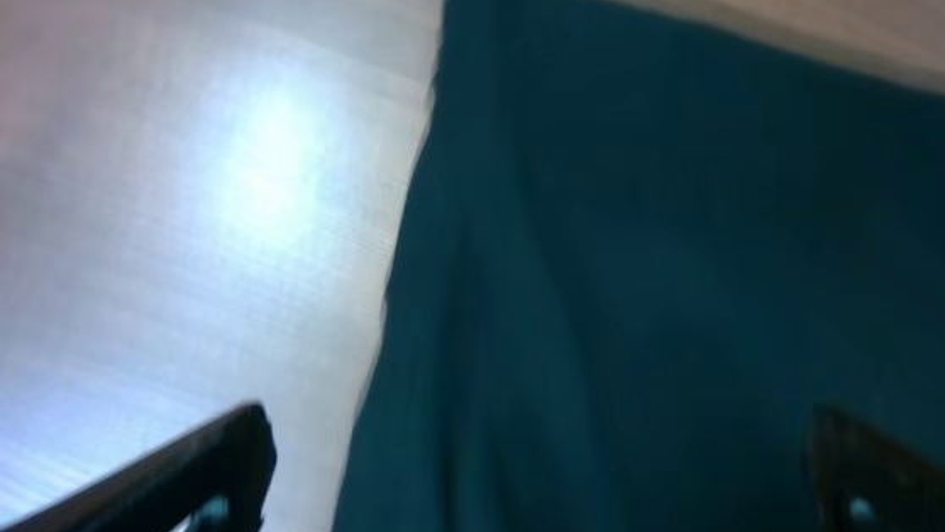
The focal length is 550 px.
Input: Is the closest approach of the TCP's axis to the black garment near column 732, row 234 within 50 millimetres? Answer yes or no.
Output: no
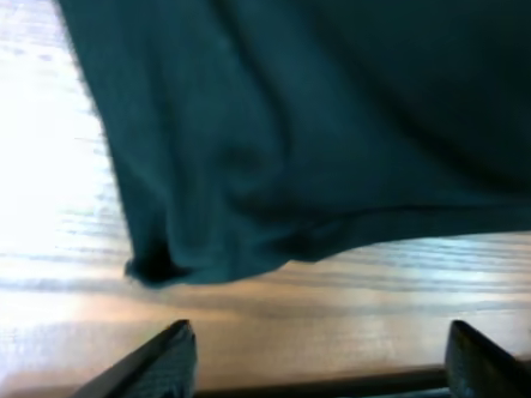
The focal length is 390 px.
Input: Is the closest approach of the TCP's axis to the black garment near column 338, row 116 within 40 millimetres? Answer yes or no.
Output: yes
